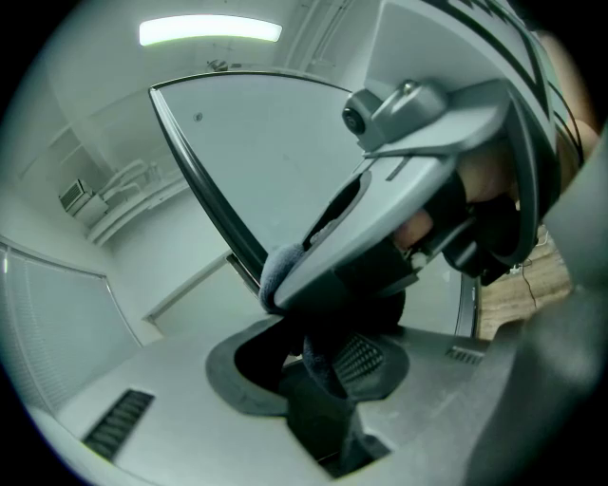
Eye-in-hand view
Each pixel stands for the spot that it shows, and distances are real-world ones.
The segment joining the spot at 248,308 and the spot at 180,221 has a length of 1.42 metres.
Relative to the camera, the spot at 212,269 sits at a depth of 1.60 metres.
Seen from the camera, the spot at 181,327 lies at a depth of 1.24 metres.
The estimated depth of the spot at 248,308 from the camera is 1.69 metres.
